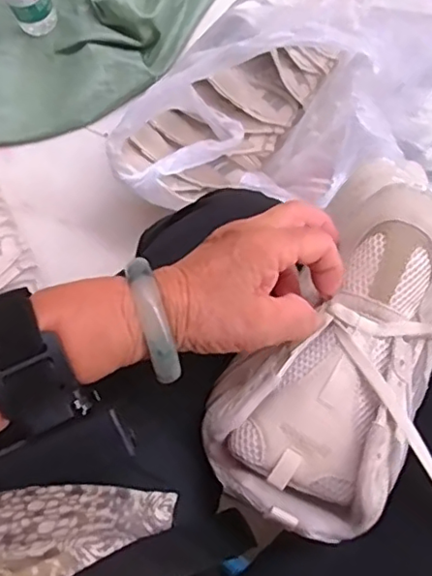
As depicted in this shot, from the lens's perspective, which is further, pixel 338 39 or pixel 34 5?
pixel 34 5

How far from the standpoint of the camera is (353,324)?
34.6 centimetres

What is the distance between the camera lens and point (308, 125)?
2.827 feet

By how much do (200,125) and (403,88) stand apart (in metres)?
0.247

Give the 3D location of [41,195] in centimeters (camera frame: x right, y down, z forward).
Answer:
(-27.2, -14.6, 92.6)

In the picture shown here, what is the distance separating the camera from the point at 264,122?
0.782 m

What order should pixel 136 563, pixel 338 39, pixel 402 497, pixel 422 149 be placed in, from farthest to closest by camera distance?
1. pixel 422 149
2. pixel 338 39
3. pixel 402 497
4. pixel 136 563

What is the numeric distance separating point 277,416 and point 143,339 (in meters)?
0.099

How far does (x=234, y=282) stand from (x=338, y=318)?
8.4 cm

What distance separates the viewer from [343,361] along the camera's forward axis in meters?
0.345

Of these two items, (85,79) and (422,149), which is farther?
(85,79)

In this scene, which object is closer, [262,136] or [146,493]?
[146,493]

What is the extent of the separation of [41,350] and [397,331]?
0.198 meters

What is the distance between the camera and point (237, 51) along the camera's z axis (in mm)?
577

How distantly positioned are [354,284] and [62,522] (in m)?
0.213

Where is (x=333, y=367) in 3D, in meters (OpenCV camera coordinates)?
(0.068, 0.045, 0.344)

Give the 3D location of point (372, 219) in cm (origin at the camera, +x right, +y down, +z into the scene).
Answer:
(9.4, -4.1, 35.4)

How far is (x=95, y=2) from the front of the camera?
88.7 cm

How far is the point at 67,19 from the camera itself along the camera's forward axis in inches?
36.57

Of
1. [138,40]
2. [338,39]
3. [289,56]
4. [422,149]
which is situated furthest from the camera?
[138,40]

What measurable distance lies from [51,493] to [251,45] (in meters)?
0.437

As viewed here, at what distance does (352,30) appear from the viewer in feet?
1.733

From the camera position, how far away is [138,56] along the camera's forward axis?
2.951 ft
